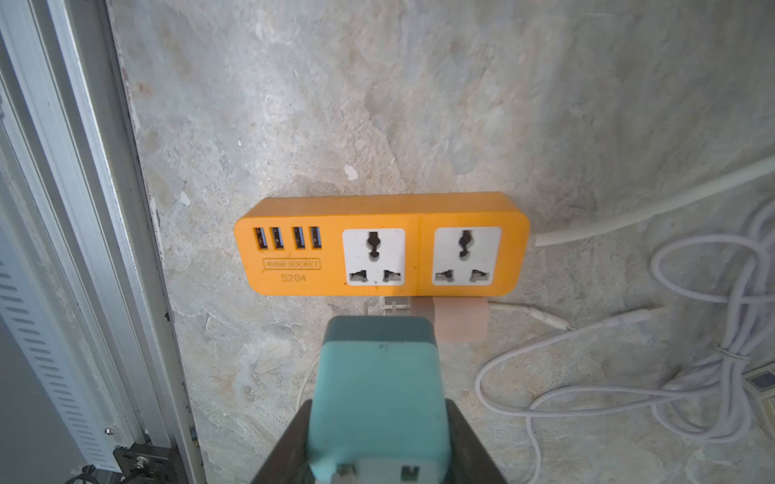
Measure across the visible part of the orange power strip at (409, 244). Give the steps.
Actual size ≈ 15.9 cm
Edges: (237, 244), (526, 244)
Apparent size = 526 - 237 = 289 px
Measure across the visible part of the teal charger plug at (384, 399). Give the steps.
Actual size ≈ 3.8 cm
Edges: (312, 399), (444, 399)
Apparent size = 444 - 312 = 132 px
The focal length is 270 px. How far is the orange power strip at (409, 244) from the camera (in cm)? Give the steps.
Depth = focal length * actual size / apparent size = 270 * 15.9 / 289 = 14.9 cm
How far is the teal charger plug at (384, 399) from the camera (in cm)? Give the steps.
Depth = focal length * actual size / apparent size = 270 * 3.8 / 132 = 7.8 cm
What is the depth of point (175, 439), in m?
0.301
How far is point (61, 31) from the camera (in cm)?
14.0
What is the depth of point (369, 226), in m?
0.143
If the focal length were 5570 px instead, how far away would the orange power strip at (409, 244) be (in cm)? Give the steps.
Depth = focal length * actual size / apparent size = 5570 * 15.9 / 289 = 306.4 cm
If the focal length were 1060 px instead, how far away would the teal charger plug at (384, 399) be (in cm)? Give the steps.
Depth = focal length * actual size / apparent size = 1060 * 3.8 / 132 = 30.5 cm
